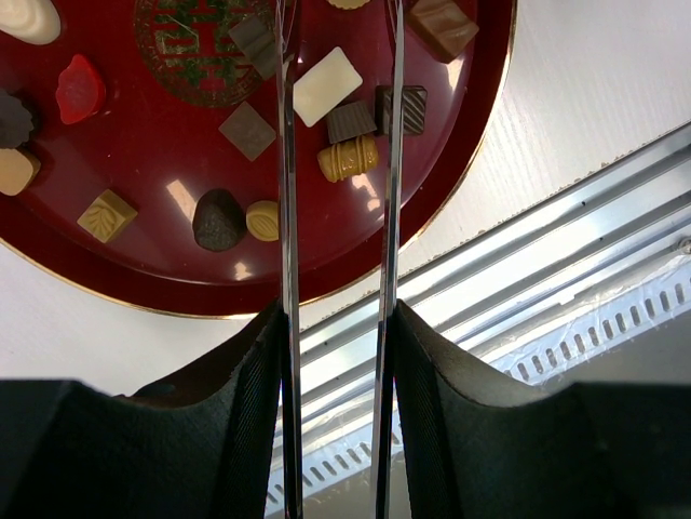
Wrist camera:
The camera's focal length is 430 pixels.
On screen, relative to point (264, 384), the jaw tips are higher.
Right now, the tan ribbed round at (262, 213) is 10.7cm from the gripper tips.
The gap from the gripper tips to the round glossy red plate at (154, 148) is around 15.3cm.
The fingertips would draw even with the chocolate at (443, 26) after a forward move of 14.0cm.
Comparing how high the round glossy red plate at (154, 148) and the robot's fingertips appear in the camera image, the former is higher.
